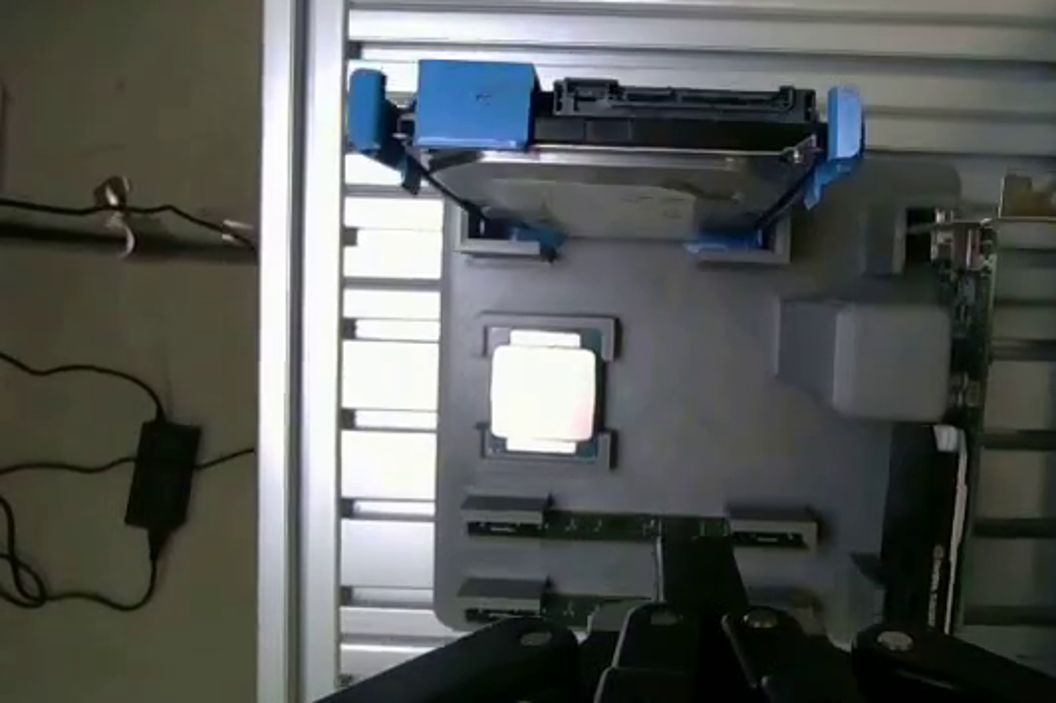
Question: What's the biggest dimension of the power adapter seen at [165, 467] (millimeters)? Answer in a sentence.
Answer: The physical length of the power adapter seen at [165, 467] comes to roughly 205 mm.

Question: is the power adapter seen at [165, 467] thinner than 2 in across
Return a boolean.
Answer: False

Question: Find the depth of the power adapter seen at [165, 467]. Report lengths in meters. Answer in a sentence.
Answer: In this image, the depth of the power adapter seen at [165, 467] is roughly 1.218 m.

